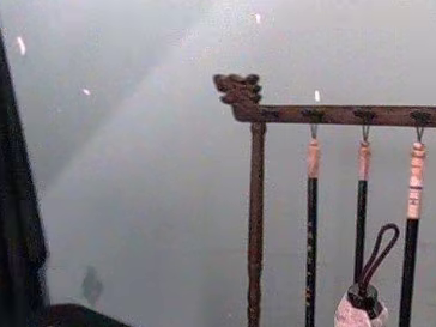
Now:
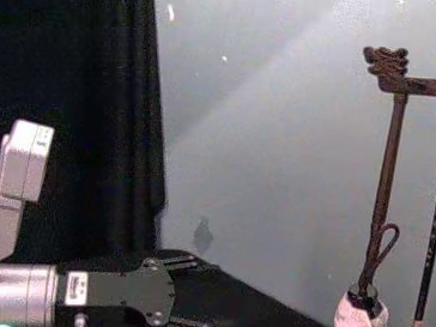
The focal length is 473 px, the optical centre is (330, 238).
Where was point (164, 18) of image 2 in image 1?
[15, 51]
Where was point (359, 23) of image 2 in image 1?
[219, 45]
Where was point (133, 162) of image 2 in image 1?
[0, 213]
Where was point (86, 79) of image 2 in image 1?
out of view
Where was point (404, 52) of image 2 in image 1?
[255, 78]
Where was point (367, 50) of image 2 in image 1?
[217, 78]
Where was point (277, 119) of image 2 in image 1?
[150, 153]
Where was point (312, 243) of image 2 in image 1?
[205, 282]
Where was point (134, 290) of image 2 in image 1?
out of view
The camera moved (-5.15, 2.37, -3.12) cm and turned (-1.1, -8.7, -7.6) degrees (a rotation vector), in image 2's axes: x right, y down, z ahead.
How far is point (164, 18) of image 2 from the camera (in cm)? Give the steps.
Same point in image 1: (15, 51)
Lens distortion: too large to triangulate
Estimated depth ≈ 91.5 cm
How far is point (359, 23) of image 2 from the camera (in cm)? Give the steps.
Same point in image 1: (219, 45)
Lens distortion: small
With the camera's turn undone = (219, 45) rotated by (1.1, 8.7, 7.6) degrees = (318, 30)
Parallax in x = 318 - 359 = -41 px
Pixels from centre = 318 - 330 = -12 px
Depth = (focal length × move right - pixels from centre × move ahead) / parallax = (473 × (-5.15) - (-12) × (-3.12)) / (-41) = (-2435.95 - 37.44) / (-41) = -2473.39 / (-41) = 60.3 cm
